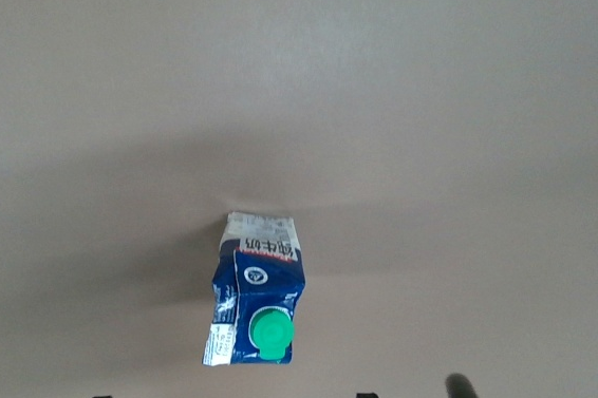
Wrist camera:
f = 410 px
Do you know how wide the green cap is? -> About 30 mm.
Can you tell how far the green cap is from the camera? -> About 291 mm.
